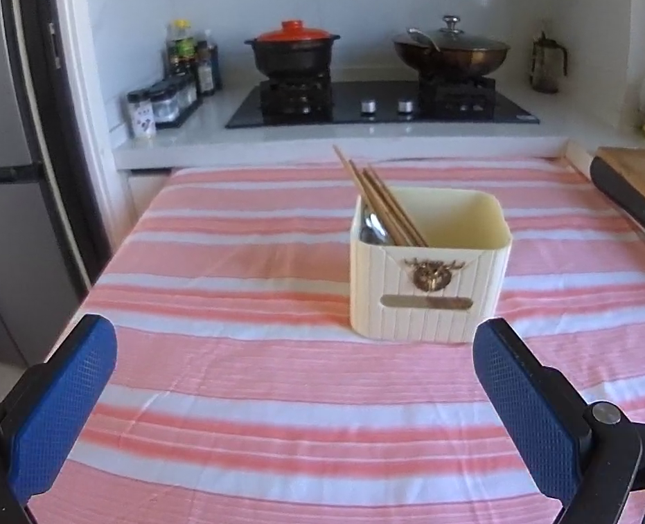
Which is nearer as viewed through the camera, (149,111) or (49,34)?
(49,34)

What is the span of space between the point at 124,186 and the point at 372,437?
0.802 meters

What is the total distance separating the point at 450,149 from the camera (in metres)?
0.832

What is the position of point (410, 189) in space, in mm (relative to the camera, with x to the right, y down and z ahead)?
(103, -83, 486)

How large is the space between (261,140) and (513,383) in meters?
0.818

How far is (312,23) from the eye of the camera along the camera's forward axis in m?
1.190

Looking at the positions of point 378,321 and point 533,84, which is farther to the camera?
point 533,84

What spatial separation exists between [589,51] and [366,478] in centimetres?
120.4

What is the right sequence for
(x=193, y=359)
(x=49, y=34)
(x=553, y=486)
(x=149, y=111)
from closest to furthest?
(x=553, y=486) → (x=193, y=359) → (x=49, y=34) → (x=149, y=111)

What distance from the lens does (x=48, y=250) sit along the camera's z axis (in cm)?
93.6

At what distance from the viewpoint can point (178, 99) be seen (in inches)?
38.67

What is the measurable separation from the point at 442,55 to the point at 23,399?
1.023 metres

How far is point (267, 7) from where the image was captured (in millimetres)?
1158

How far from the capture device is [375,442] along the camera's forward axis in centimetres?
35.6

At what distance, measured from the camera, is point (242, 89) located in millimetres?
1218

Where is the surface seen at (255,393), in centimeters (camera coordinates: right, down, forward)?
(-6.3, 13.1, 40.4)

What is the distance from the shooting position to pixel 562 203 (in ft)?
2.225

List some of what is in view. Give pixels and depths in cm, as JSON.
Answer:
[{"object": "pink-striped tablecloth", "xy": [296, 433], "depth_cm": 36.6}, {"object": "metal spoon", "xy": [371, 226], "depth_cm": 47.7}, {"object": "cream ribbed utensil holder", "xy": [429, 269], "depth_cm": 39.3}]
